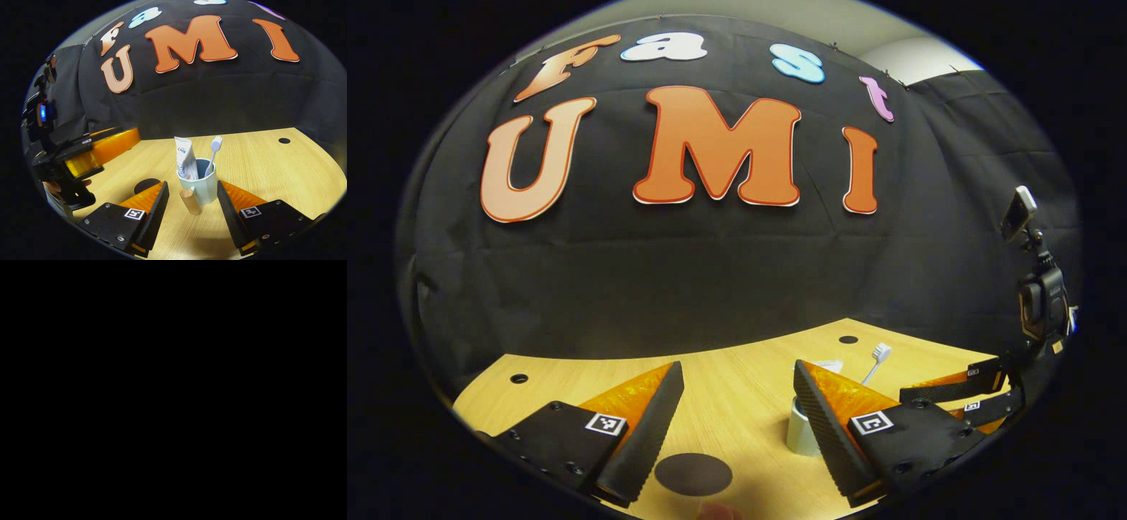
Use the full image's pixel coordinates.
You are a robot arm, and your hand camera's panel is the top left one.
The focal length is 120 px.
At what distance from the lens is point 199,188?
0.200 m

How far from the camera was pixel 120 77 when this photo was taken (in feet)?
1.935

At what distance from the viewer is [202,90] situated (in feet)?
1.568

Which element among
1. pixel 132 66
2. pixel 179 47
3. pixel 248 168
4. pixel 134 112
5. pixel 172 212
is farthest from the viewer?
pixel 134 112

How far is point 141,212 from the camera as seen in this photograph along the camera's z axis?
66 mm

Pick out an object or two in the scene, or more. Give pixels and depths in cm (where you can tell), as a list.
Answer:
- pale cup (204, 186): 19.7 cm
- wooden handle (189, 201): 16.8 cm
- dark round coaster (146, 185)
- wooden desktop (276, 173): 21.2 cm
- white toothbrush (216, 145)
- toothpaste tube (186, 158)

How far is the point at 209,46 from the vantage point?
337mm

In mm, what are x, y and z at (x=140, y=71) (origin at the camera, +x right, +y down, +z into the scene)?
(-182, -344, 521)

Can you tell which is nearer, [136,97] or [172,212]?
[172,212]

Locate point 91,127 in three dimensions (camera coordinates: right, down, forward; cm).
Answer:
(-70.3, -2.5, 79.4)

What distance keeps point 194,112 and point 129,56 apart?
51.7cm

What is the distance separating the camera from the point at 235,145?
453mm

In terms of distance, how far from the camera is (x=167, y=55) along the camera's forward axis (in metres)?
0.423

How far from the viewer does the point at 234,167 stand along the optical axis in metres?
0.322

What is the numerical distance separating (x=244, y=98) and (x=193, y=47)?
33.7 centimetres

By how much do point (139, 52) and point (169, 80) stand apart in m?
0.257

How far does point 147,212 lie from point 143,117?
0.665 metres

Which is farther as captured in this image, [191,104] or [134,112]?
[134,112]
